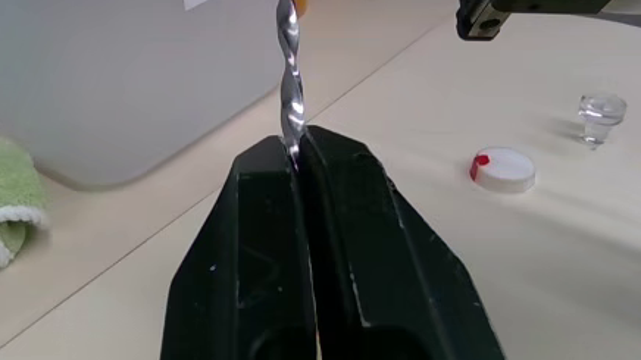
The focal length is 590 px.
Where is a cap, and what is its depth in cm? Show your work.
Location: (502, 169)
Endpoints: (470, 164), (533, 176)
Span in the image = √((533 - 470)² + (176 - 164)²) = 64 px
True span ≈ 3.9 cm
Distance from the camera = focal length · true span / span in the image = 590 · 3.9 / 64 = 36.0 cm
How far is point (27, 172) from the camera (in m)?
0.36
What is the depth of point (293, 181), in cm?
7.3
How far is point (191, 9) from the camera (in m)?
0.40
